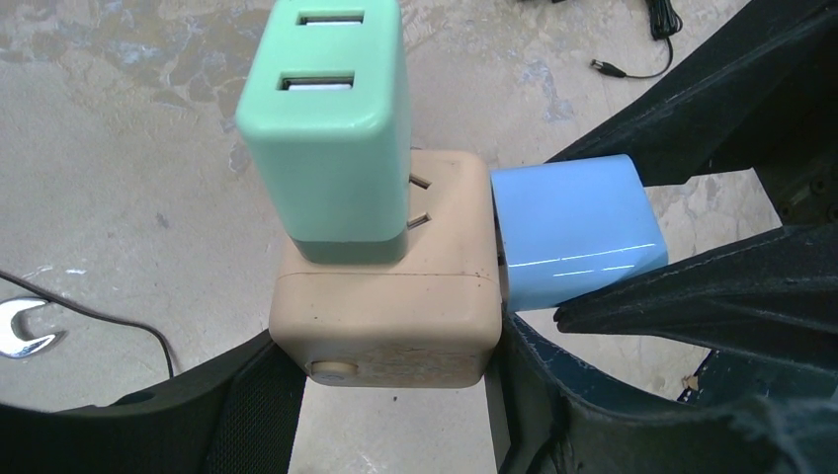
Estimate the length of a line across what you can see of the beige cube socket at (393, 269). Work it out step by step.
Actual span: about 5.2 cm
Edges: (280, 269), (497, 269)
Span in the image = 497 - 280 = 217 px
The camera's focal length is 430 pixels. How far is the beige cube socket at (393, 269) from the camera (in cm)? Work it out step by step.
Distance = focal length * actual span / span in the image = 430 * 5.2 / 217 = 10.3 cm
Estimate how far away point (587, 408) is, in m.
0.066
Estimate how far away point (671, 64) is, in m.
0.389
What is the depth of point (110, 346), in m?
0.245
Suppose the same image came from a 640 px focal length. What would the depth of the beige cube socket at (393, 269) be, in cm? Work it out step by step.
Distance = focal length * actual span / span in the image = 640 * 5.2 / 217 = 15.3 cm
